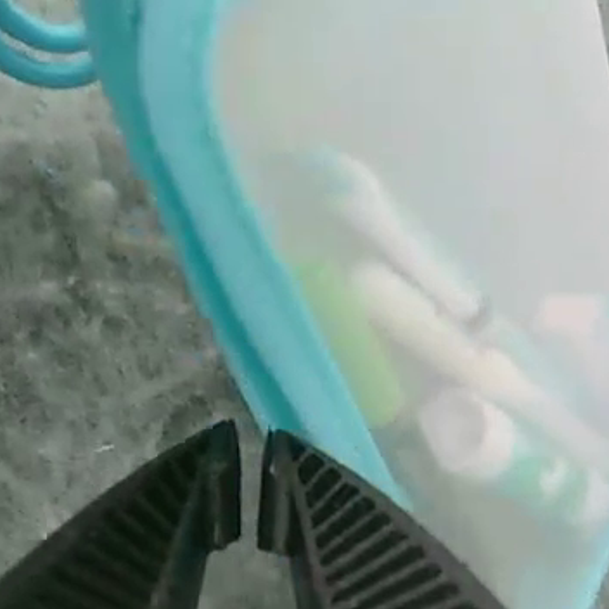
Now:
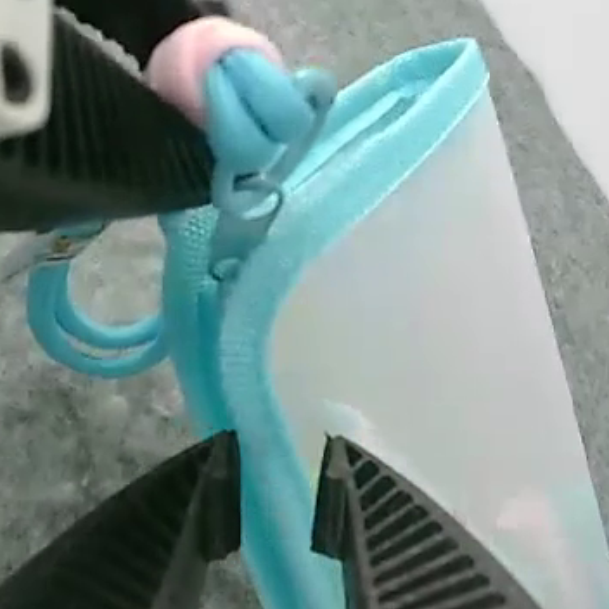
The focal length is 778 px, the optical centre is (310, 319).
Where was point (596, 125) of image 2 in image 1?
out of view
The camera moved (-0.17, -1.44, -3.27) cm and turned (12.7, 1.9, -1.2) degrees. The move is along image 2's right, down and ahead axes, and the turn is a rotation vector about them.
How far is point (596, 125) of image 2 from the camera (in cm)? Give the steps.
Same point in image 1: out of view, so can't triangulate
Estimated depth ≈ 54.2 cm
